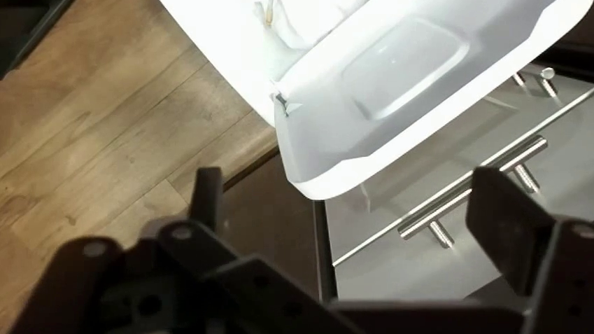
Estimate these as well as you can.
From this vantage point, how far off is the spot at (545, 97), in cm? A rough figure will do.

approx. 53 centimeters

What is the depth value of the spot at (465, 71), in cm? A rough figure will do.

approx. 39 centimeters

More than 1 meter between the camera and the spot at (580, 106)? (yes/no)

no

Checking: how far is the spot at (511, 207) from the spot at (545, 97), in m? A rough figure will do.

approx. 0.44 meters

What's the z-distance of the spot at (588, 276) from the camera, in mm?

approx. 100 millimeters

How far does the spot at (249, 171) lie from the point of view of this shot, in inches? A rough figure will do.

approx. 49 inches

